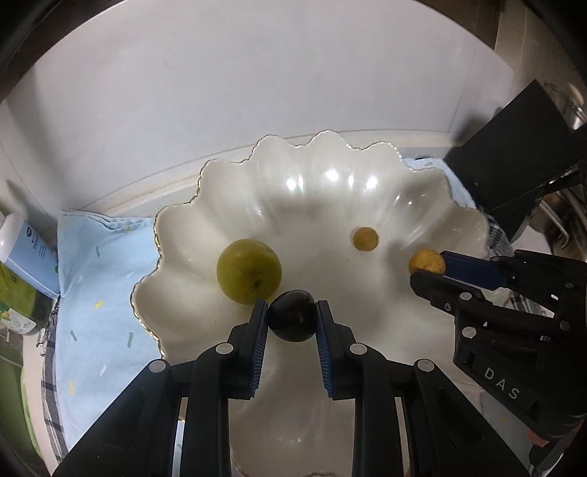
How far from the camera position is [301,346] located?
0.158 metres

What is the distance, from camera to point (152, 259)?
0.656 ft

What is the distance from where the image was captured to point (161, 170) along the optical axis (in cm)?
19.6

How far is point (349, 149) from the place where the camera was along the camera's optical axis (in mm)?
208

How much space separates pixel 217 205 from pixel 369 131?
20.1 centimetres

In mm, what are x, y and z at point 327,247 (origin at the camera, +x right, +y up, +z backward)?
(33, 2, -205)

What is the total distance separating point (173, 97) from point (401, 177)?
22.7cm

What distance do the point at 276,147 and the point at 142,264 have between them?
7.04 inches

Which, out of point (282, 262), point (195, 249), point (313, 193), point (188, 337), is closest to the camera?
point (188, 337)

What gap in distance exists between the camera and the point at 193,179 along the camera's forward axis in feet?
0.696

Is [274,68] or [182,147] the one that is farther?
[182,147]

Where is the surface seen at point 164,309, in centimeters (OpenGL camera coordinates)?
(-8.2, -3.9, -12.7)

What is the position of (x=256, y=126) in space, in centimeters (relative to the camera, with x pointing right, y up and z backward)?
(-3.4, 12.1, -19.7)

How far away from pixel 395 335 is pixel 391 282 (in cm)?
4.7

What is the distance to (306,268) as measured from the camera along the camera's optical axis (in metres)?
0.194

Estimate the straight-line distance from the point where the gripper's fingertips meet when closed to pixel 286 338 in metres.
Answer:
0.022

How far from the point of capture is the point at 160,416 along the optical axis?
4.3 centimetres

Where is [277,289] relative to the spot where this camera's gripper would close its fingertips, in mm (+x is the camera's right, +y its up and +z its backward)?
(-10, 2, -53)

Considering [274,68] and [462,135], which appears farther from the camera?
[462,135]

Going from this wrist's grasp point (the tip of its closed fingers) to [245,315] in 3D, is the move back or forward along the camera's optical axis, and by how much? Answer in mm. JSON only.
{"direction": "forward", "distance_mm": 37}

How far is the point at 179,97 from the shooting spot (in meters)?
0.143

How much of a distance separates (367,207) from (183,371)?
0.208 metres

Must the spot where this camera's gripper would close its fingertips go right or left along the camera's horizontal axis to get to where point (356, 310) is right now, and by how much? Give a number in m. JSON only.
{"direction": "right", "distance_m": 0.054}

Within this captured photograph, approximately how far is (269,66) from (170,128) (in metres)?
0.105

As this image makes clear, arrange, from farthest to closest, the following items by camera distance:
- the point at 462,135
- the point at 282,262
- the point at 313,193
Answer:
the point at 462,135
the point at 313,193
the point at 282,262

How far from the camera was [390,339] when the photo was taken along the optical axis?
158 mm

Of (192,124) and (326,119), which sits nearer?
(192,124)
